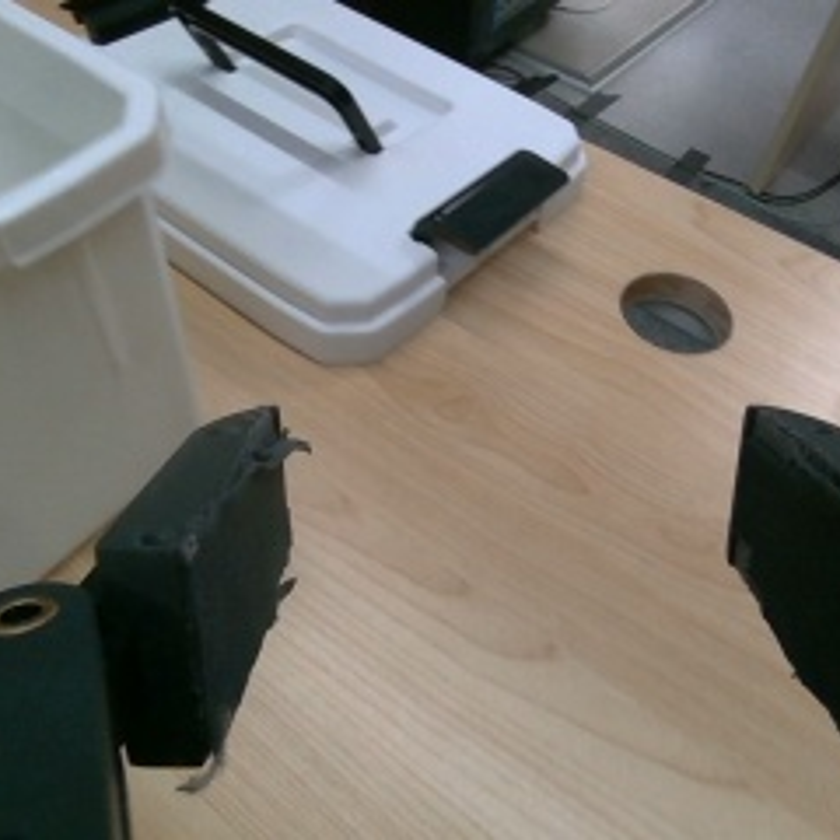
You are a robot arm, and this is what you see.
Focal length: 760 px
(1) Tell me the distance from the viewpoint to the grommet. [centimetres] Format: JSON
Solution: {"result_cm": 32.9}
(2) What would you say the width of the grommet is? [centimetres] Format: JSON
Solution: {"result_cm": 4.7}
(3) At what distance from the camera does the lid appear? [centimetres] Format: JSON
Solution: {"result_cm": 31.5}
